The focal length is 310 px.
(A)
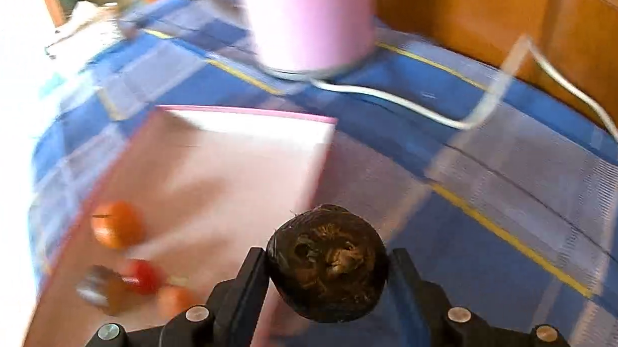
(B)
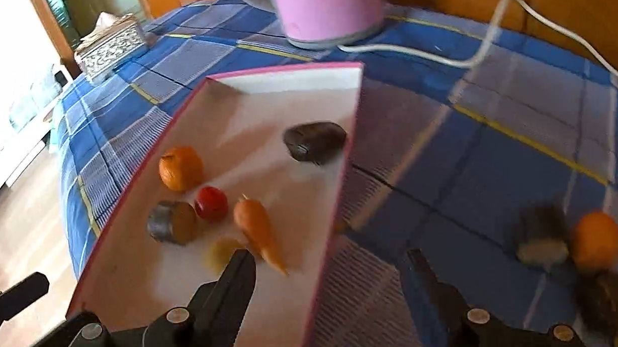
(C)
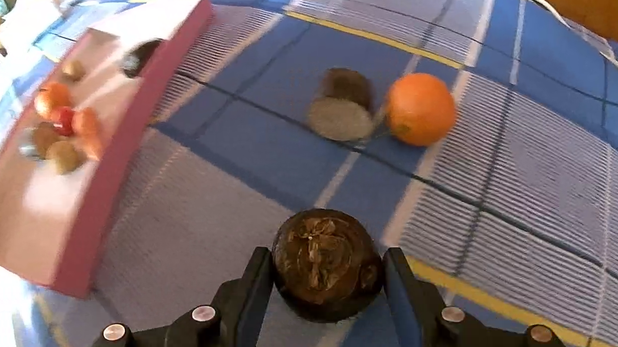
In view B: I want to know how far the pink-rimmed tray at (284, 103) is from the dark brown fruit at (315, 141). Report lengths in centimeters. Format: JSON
{"result_cm": 10.1}

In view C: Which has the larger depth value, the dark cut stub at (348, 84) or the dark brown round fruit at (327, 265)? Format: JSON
{"result": "dark cut stub"}

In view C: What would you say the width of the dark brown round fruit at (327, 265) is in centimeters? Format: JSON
{"result_cm": 3.8}

